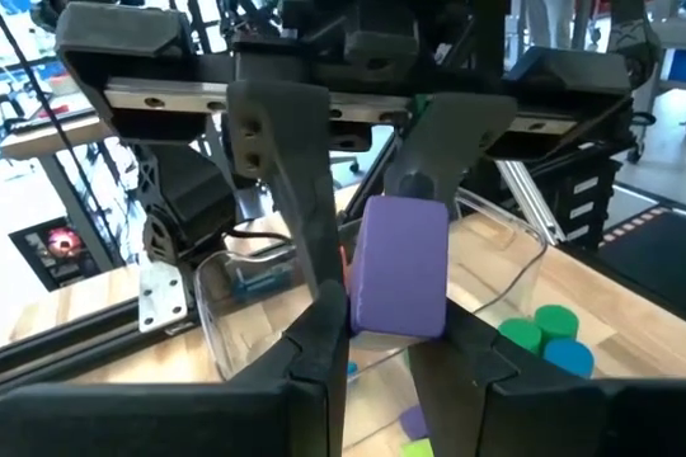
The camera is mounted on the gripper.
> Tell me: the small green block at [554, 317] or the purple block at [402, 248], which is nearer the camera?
purple block
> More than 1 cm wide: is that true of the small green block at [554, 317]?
yes
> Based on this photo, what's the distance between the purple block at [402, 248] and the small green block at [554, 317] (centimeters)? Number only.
27.8
